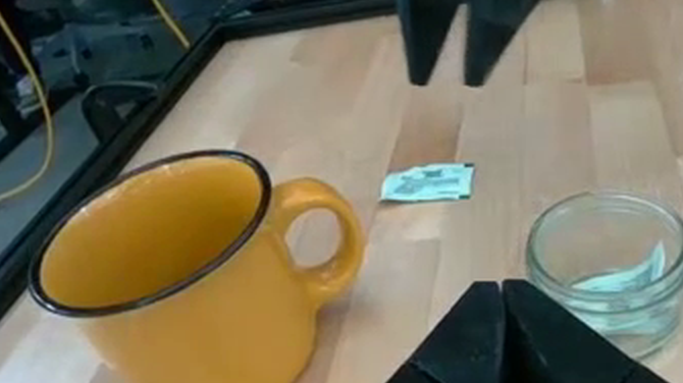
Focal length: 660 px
(1) To put the cup on the opposite side of the yellow mug in the camera's view, should it be moved left or right?
Solution: left
(2) Sliding the yellow mug straight sideways in the image until it meets the cup, which direction would it travel: left or right?
Solution: right
(3) In top-left-origin pixel coordinates, is the y of the yellow mug minus the y of the cup positive or negative?
Solution: positive
